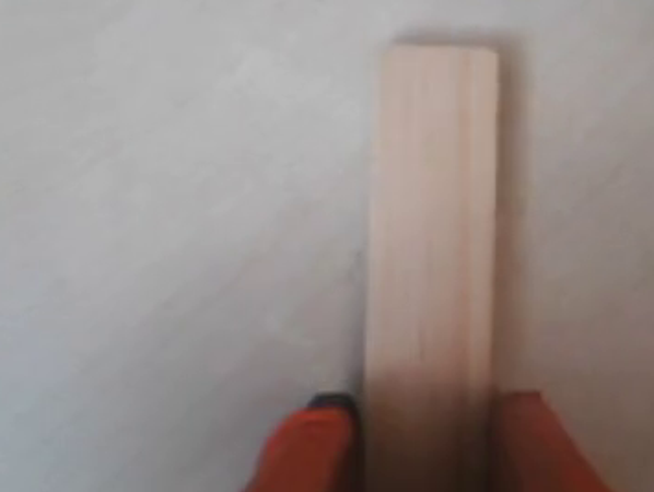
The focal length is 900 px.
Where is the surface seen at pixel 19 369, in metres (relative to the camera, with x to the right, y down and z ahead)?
(-0.043, 0.017, 0.135)

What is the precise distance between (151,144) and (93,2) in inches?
0.90

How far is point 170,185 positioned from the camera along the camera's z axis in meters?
0.135

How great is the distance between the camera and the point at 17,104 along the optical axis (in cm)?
13.7

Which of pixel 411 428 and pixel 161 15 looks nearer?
pixel 411 428

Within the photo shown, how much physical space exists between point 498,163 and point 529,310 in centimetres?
2.2

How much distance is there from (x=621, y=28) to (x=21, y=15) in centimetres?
8.9

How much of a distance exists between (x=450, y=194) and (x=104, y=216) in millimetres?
52

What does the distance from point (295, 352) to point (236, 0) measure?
0.053 meters

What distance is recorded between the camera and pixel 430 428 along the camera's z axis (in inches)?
4.53

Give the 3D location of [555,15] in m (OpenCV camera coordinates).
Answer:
(0.034, -0.034, 0.132)

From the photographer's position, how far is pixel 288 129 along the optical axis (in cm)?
13.4

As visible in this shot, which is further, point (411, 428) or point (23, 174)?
point (23, 174)

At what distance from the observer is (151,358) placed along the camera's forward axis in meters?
0.134

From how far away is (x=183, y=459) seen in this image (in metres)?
0.133

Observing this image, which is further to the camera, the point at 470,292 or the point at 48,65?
the point at 48,65

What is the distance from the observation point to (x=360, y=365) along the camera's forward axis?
13.1 cm

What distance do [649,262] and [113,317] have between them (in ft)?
0.256

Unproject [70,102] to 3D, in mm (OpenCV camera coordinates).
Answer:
(-37, -21, 137)

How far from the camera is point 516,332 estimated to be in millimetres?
130

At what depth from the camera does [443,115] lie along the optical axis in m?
0.117
